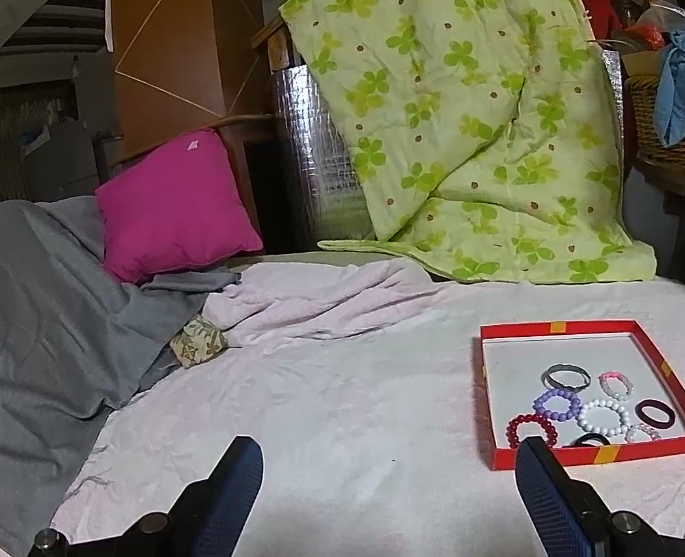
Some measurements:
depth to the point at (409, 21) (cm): 95
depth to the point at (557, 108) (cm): 91
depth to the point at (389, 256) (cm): 86
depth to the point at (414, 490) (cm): 36
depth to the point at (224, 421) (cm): 53
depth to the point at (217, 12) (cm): 90
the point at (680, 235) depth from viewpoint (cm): 94
